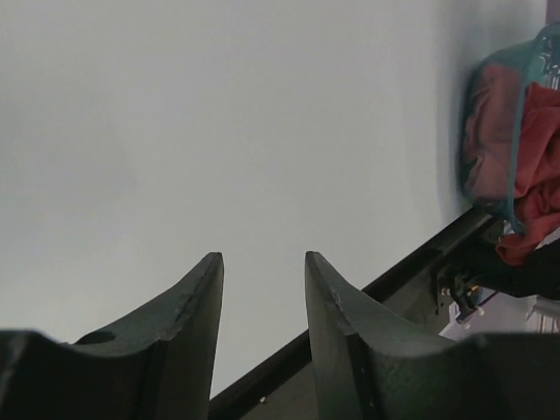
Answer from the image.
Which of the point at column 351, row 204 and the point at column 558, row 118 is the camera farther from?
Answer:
the point at column 558, row 118
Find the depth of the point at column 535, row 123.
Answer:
~504 millimeters
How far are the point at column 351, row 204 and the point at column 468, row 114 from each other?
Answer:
~229 millimeters
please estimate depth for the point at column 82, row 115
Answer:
~219 millimeters
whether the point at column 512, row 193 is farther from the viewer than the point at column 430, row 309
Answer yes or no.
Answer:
no
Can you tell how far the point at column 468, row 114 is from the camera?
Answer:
~506 millimeters
